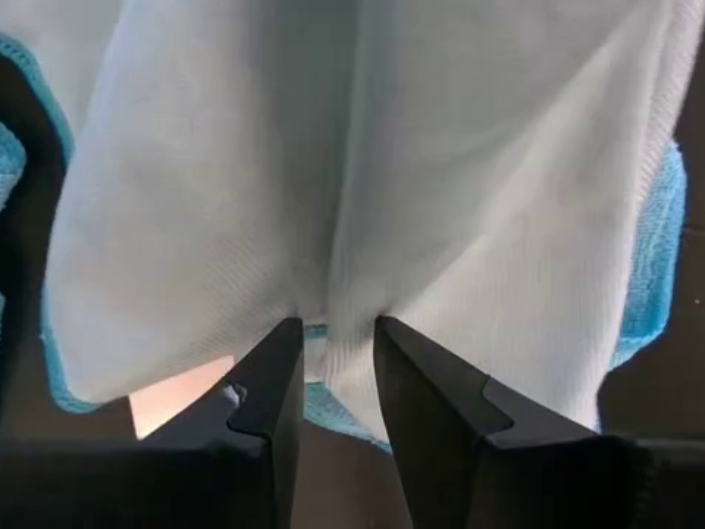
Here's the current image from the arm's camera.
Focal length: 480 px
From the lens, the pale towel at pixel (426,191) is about 13 cm away.
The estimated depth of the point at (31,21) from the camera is 12 cm.
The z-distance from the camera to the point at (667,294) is 16 cm.
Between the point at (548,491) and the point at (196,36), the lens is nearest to the point at (548,491).
